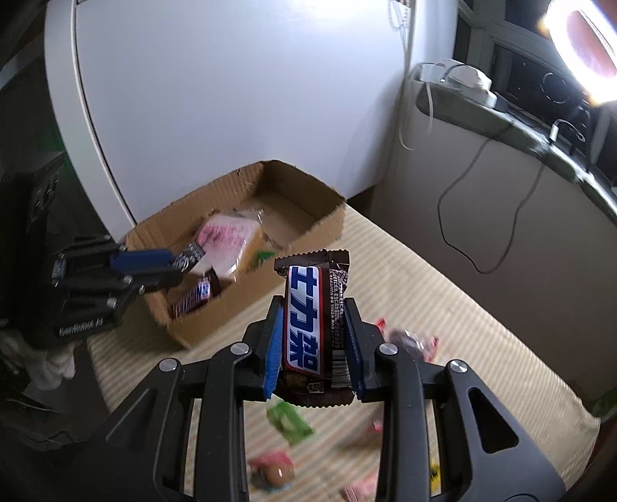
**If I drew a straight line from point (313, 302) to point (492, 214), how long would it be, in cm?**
I get 52.4 cm.

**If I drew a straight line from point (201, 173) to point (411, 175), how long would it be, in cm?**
I get 49.6 cm.

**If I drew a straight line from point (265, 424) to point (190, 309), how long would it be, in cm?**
I get 13.2 cm.

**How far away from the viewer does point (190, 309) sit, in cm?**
About 20.8 cm.

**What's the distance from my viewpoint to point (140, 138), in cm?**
The camera is 21.2 cm from point (140, 138).

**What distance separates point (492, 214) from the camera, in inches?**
It's about 16.5 in away.

